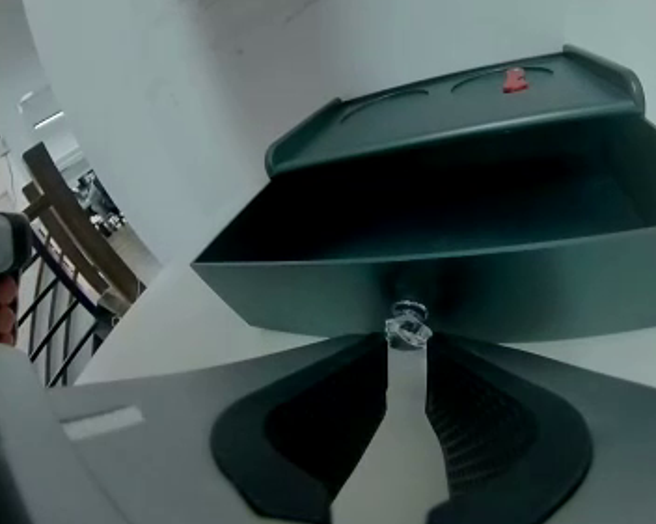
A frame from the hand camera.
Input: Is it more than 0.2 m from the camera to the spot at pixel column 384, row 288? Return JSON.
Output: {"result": false}
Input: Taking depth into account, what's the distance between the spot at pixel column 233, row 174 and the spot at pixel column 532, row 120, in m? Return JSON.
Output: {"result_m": 0.422}
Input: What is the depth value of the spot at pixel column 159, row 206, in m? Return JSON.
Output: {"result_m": 0.629}
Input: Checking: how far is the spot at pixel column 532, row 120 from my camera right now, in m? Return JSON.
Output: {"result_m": 0.104}
